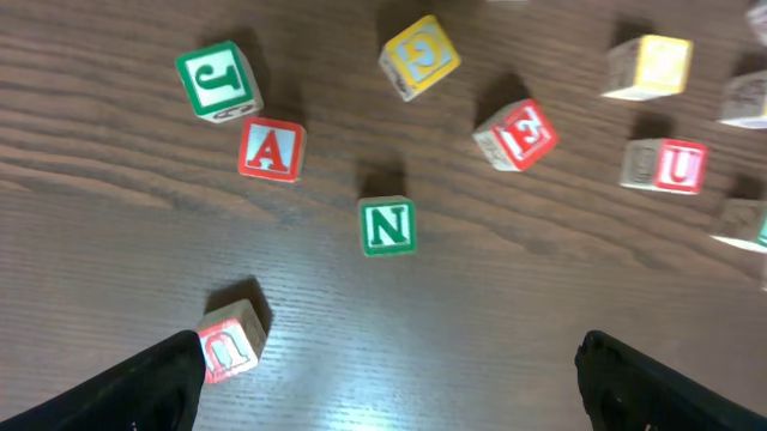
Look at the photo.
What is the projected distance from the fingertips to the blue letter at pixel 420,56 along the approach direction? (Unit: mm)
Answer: ~147 millimetres
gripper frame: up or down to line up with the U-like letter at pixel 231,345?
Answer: down
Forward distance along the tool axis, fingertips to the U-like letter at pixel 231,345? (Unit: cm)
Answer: ~8.6 centimetres
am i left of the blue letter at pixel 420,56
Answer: yes
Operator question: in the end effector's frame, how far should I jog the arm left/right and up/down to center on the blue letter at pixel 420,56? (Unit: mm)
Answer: 18 millimetres to the right, 58 millimetres up
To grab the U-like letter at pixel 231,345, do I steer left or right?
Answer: left
